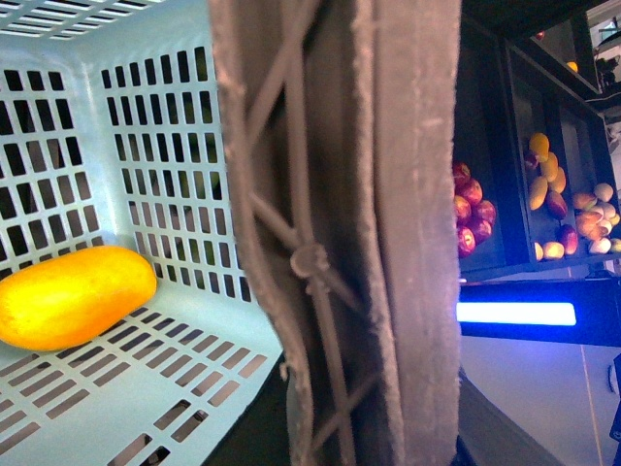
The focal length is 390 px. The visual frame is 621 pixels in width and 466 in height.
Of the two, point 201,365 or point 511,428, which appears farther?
point 201,365

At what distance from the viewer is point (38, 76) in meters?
0.273

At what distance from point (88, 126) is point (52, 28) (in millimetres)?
71

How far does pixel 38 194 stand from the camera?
0.275 metres

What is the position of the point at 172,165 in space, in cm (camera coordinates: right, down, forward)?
(-9.9, -5.3, 27.8)

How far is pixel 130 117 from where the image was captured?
291 millimetres

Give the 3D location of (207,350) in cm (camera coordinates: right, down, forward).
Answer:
(-7.2, 7.9, 27.2)

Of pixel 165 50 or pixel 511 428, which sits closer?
pixel 511 428

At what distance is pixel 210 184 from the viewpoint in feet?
0.880

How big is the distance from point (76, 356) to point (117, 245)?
3.79 inches

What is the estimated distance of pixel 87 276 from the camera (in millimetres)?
264

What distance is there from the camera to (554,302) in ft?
1.100

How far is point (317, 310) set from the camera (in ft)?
0.242

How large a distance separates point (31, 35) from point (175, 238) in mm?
161

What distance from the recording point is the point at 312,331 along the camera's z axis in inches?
2.96

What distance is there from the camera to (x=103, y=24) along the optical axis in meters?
0.242

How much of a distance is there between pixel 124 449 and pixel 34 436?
0.053 metres

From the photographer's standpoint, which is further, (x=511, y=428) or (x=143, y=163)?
(x=143, y=163)

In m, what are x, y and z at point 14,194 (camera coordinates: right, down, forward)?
(-0.206, -0.031, 0.267)

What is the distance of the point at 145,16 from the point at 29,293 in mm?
188

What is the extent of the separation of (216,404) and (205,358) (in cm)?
4.1
